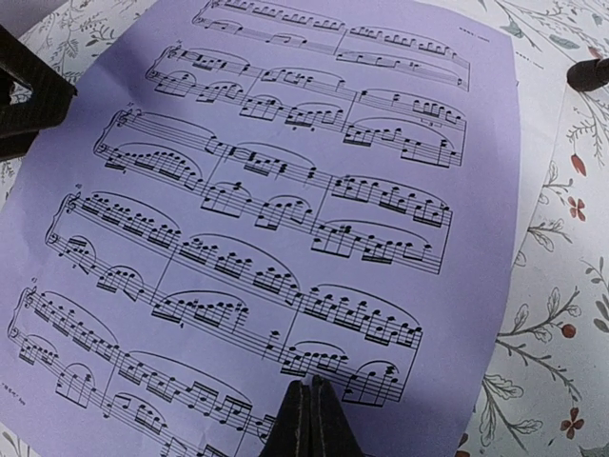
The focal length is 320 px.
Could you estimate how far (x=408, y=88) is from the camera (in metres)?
0.137

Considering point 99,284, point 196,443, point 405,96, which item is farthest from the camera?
point 405,96

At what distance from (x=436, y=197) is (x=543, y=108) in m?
0.093

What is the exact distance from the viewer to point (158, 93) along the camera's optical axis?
0.468ft

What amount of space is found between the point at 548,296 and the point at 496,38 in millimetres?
154

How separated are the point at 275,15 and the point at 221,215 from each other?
0.418 feet

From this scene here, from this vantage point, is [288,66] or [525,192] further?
[288,66]

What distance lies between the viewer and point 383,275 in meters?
0.108

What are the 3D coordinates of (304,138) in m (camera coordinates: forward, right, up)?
(0.129, 0.000, 0.036)

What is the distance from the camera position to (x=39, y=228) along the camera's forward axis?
11.9 centimetres

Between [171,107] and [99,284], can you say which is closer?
[99,284]

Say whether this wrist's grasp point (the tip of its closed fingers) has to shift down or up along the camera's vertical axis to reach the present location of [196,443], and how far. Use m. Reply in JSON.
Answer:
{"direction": "down", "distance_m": 0.021}

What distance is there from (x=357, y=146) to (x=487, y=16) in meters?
0.152

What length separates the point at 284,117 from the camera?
13.3cm

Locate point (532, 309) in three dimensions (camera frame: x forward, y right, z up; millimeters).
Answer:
(99, 86, -31)

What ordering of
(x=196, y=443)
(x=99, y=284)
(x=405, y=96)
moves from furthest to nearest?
(x=405, y=96), (x=99, y=284), (x=196, y=443)

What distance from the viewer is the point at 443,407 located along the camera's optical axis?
9.0 cm

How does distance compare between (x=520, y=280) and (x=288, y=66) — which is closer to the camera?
(x=520, y=280)

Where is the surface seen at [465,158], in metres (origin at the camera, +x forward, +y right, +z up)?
(0.123, 0.067, 0.029)

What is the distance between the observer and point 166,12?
0.176 metres

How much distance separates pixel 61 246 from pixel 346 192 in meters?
0.125

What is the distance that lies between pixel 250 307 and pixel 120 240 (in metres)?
0.061

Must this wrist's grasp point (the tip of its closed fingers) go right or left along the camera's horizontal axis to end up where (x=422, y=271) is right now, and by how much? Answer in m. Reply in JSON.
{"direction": "right", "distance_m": 0.039}

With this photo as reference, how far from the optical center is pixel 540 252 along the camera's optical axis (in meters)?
0.107

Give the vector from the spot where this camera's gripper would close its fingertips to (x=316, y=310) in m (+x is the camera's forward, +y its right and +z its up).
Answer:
(0.011, 0.002, 0.025)

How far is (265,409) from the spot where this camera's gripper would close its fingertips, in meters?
0.016

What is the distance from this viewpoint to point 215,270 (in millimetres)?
111
